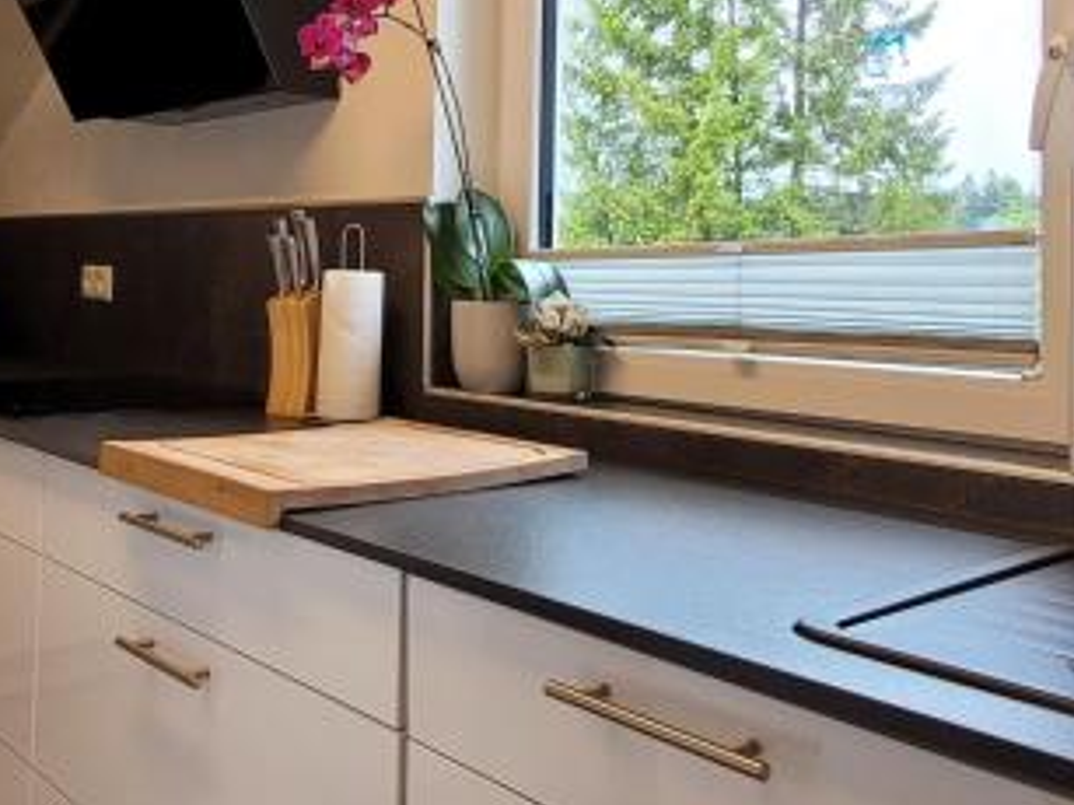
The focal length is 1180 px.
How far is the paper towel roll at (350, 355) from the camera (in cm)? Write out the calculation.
Opposite edges: (353, 269), (347, 422)
True size ≈ 24.2 cm
Apparent size = √((353 - 347)² + (422 - 269)²) = 153 px
Depth = focal length · true size / apparent size = 1180 · 24.2 / 153 = 186.6 cm
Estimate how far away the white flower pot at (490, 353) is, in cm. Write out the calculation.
Opposite edges: (485, 300), (485, 394)
True size ≈ 14.4 cm
Apparent size = 394 - 300 = 94 px
Depth = focal length · true size / apparent size = 1180 · 14.4 / 94 = 180.8 cm
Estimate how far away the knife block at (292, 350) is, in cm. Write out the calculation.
Opposite edges: (292, 292), (292, 421)
True size ≈ 21.1 cm
Apparent size = 421 - 292 = 129 px
Depth = focal length · true size / apparent size = 1180 · 21.1 / 129 = 193.0 cm
